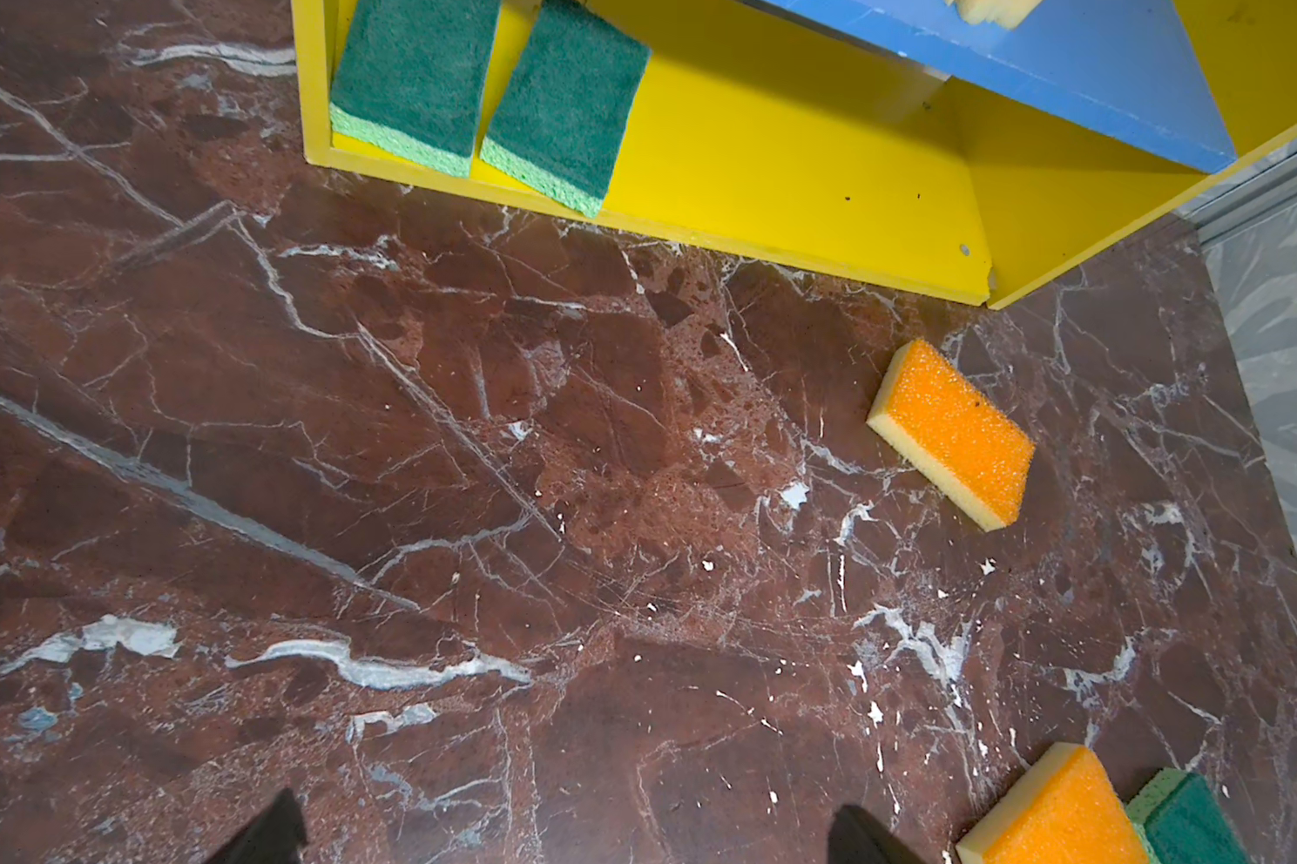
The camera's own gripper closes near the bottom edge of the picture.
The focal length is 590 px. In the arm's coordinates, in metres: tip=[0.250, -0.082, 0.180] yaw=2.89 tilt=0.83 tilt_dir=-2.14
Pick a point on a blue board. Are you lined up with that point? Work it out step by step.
Blue board: pixel (1097, 61)
Going straight down, the gripper lands at: (420, 763)
Offset right in the picture ≈ 0.304 m
Offset up in the picture ≈ 0.320 m
Picture right, in the arm's axes = (cos(yaw), sin(yaw)) = (cos(2.89), sin(2.89)) = (-0.969, 0.249)
Picture up, in the arm's axes = (-sin(yaw), cos(yaw)) = (-0.249, -0.969)
Move = offset right * picture right + offset up * picture up = 0.304 * (-0.969, 0.249) + 0.320 * (-0.249, -0.969) = (-0.374, -0.234) m
New position = tip + move = (0.250, -0.082) + (-0.374, -0.234) = (-0.124, -0.316) m
Distance to move = sqrt((-0.374)^2 + (-0.234)^2) = 0.441 m
Lined up (within 0.02 m)? 0.441 >= 0.02, so no
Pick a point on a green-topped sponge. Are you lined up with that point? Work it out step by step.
Green-topped sponge: pixel (562, 115)
Going straight down, the gripper lands at: (420, 763)
Offset right in the picture ≈ 0.049 m
Offset up in the picture ≈ 0.311 m
Picture right, in the arm's axes = (cos(yaw), sin(yaw)) = (cos(2.89), sin(2.89)) = (-0.969, 0.249)
Picture up, in the arm's axes = (-sin(yaw), cos(yaw)) = (-0.249, -0.969)
Move = offset right * picture right + offset up * picture up = 0.049 * (-0.969, 0.249) + 0.311 * (-0.249, -0.969) = (-0.125, -0.289) m
New position = tip + move = (0.250, -0.082) + (-0.125, -0.289) = (0.125, -0.371) m
Distance to move = sqrt((-0.125)^2 + (-0.289)^2) = 0.315 m
Lined up (within 0.02 m)? 0.315 >= 0.02, so no
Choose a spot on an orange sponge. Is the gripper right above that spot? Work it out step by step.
Orange sponge: pixel (1050, 855)
Going straight down, the gripper lands at: (420, 763)
Offset right in the picture ≈ 0.343 m
Offset up in the picture ≈ -0.052 m
Picture right, in the arm's axes = (cos(yaw), sin(yaw)) = (cos(2.89), sin(2.89)) = (-0.969, 0.249)
Picture up, in the arm's axes = (-sin(yaw), cos(yaw)) = (-0.249, -0.969)
Move = offset right * picture right + offset up * picture up = 0.343 * (-0.969, 0.249) + (-0.052) * (-0.249, -0.969) = (-0.319, 0.136) m
New position = tip + move = (0.250, -0.082) + (-0.319, 0.136) = (-0.069, 0.054) m
Distance to move = sqrt((-0.319)^2 + 0.136^2) = 0.347 m
Lined up (within 0.02 m)? 0.347 >= 0.02, so no
